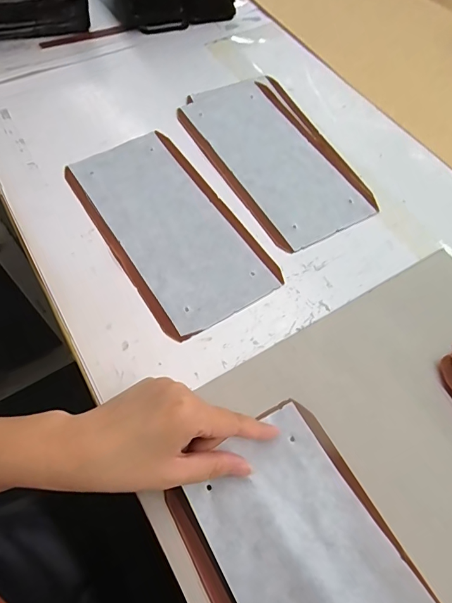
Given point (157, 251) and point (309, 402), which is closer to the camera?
point (309, 402)

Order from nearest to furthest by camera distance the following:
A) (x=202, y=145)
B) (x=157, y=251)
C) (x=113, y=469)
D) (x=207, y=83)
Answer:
(x=113, y=469) < (x=157, y=251) < (x=202, y=145) < (x=207, y=83)

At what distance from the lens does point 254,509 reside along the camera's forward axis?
295 millimetres

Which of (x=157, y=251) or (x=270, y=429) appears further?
(x=157, y=251)

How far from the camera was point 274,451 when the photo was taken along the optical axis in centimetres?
32.0

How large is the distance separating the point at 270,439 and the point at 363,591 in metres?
0.11

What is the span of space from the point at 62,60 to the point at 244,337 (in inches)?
18.61

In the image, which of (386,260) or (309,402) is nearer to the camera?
(309,402)

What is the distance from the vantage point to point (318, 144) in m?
0.50

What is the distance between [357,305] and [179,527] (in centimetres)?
24.2

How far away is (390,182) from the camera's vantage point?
1.537 ft

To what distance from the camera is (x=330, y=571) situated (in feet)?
0.90

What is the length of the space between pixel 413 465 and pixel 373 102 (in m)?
0.45

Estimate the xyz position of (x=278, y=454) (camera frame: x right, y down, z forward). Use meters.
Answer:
(0.040, 0.117, 0.319)

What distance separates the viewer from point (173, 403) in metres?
0.28

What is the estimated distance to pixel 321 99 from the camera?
0.55 metres

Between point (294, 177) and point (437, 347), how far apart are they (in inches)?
9.20

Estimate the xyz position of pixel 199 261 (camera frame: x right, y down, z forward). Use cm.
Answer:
(-2.7, -4.0, 41.6)

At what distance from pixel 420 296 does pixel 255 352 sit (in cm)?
16.9

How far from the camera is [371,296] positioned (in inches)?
15.69

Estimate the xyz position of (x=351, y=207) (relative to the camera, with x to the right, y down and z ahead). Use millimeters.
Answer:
(136, -101, 450)

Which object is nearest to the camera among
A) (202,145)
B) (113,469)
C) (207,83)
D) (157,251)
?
(113,469)

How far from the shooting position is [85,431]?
10.75 inches
